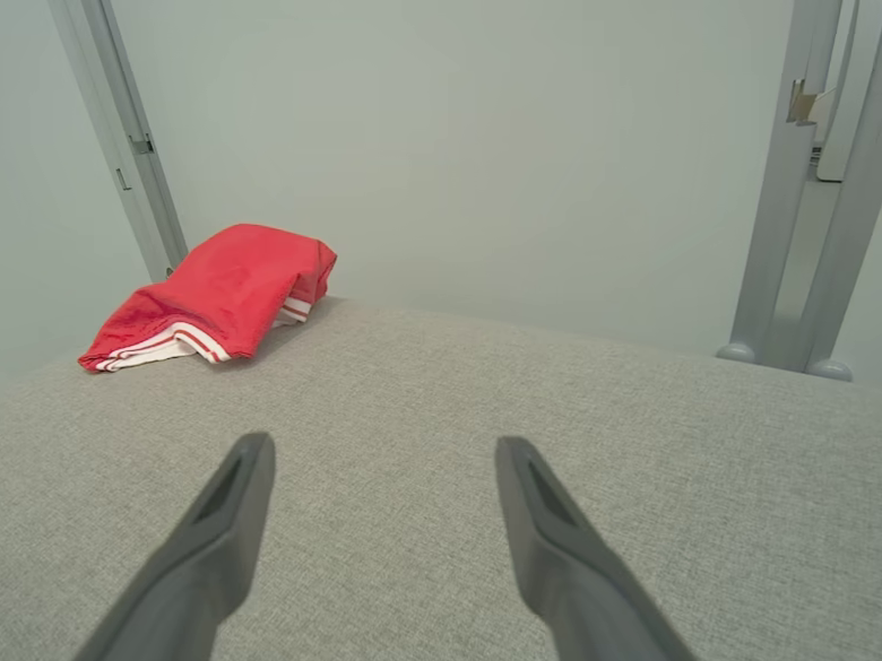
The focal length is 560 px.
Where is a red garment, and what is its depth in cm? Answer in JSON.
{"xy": [245, 286], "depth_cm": 47.7}
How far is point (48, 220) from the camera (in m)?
0.881
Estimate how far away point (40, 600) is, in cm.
27.8
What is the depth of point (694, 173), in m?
0.562
